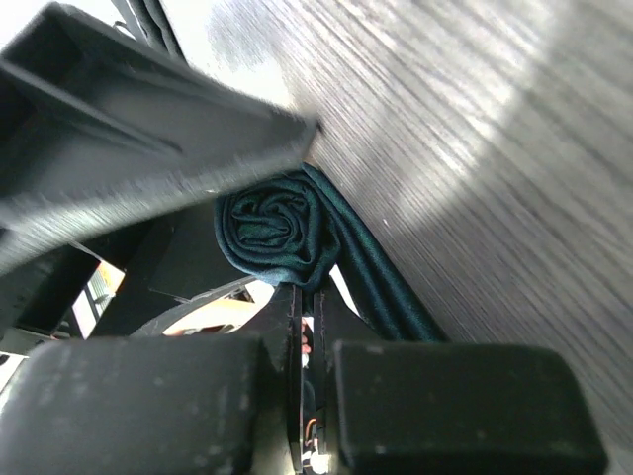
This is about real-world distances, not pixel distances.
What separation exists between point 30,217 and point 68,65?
50 millimetres

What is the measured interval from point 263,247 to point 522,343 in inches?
3.26

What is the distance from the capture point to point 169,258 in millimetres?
171

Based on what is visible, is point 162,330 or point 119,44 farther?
point 162,330

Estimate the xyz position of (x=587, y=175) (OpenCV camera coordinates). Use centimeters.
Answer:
(2.9, -0.7, 4.1)

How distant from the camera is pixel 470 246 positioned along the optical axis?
0.229 ft

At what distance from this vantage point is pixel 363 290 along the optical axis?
12.0 cm

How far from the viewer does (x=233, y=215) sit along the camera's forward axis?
135mm

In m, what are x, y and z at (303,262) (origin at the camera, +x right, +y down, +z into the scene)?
(-0.005, 0.008, 0.122)

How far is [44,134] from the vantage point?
105mm

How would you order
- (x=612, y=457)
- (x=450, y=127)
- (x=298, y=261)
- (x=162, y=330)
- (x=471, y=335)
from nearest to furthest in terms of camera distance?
(x=612, y=457)
(x=450, y=127)
(x=471, y=335)
(x=298, y=261)
(x=162, y=330)

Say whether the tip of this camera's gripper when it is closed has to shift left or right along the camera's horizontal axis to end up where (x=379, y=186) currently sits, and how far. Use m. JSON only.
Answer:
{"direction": "right", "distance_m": 0.017}

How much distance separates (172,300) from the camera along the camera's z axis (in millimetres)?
163

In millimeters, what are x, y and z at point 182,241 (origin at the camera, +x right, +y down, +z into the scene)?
(-61, 2, 173)

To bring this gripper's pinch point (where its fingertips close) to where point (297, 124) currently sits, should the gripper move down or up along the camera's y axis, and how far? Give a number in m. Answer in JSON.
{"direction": "up", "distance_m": 0.048}

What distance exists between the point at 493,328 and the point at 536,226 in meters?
0.035

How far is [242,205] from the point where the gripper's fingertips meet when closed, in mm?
40

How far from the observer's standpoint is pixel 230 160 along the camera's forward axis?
99mm

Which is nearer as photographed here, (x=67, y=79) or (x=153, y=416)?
(x=153, y=416)

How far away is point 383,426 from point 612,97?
0.035m

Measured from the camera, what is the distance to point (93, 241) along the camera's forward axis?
15.2 centimetres

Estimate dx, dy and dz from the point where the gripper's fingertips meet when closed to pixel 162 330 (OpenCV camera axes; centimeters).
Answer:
(-6.5, 2.3, 1.9)

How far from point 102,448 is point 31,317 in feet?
0.519

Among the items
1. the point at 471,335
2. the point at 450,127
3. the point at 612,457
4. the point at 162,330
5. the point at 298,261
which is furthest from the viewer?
the point at 162,330

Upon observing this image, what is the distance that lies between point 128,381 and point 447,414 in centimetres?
2.6

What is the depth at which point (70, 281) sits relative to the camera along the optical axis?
0.538 ft

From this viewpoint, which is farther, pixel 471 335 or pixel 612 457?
pixel 471 335
